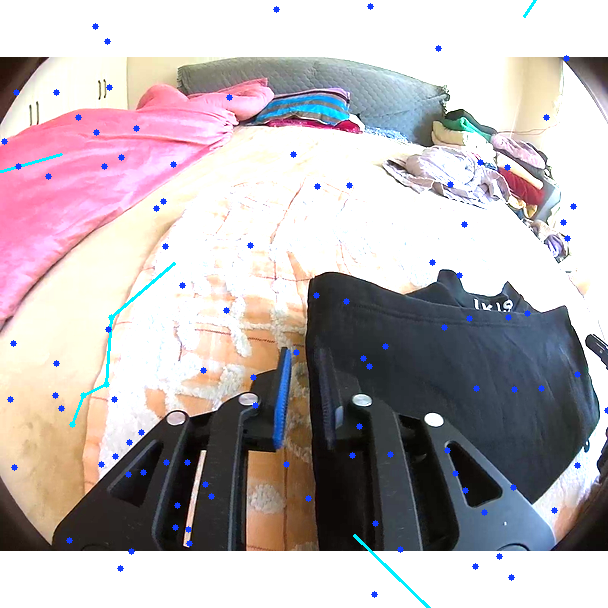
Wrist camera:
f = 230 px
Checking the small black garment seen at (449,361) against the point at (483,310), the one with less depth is the small black garment seen at (449,361).
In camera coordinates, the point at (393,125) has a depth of 51.8 in.
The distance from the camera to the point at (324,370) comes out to 3.9 in.
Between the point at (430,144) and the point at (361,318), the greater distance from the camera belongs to the point at (430,144).
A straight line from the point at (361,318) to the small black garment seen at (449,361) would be 3.1 in long.
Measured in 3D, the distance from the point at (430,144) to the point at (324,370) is 82.0 in.
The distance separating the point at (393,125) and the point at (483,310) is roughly 71.2 in.
